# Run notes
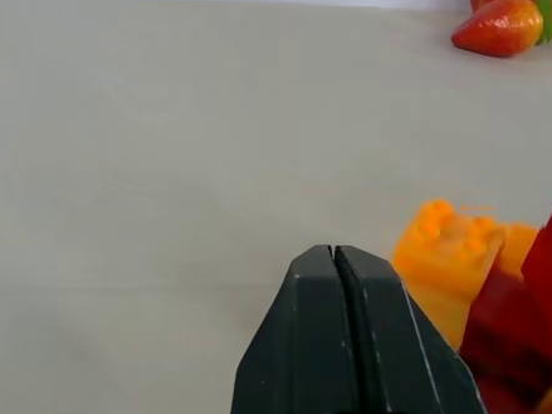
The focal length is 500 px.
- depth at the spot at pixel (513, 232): 168 mm
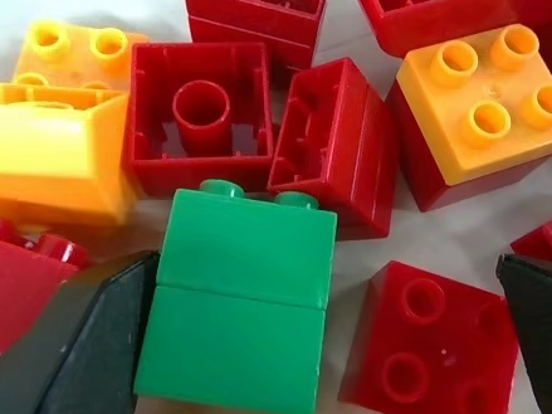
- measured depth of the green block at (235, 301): 87 mm
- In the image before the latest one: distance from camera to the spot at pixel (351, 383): 59 mm
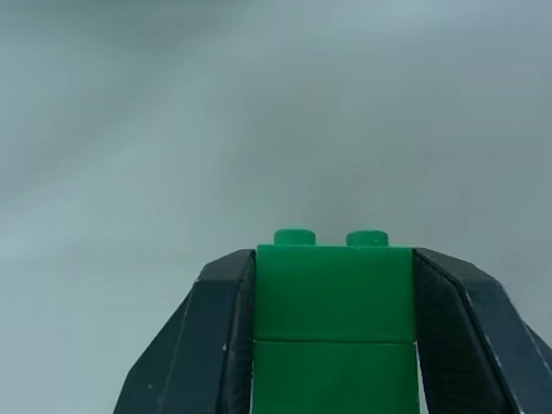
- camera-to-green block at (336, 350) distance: 87 mm
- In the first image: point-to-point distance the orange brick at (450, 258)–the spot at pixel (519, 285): 22 mm
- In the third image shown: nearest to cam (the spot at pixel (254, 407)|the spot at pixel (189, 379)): The spot at pixel (189, 379)
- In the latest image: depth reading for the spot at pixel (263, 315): 89 mm
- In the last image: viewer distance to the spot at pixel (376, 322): 88 mm
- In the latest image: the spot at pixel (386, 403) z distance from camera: 85 mm
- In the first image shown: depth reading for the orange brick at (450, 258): 157 mm
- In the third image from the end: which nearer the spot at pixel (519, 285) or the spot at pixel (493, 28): The spot at pixel (519, 285)
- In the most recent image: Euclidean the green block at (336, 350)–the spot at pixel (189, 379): 35 mm
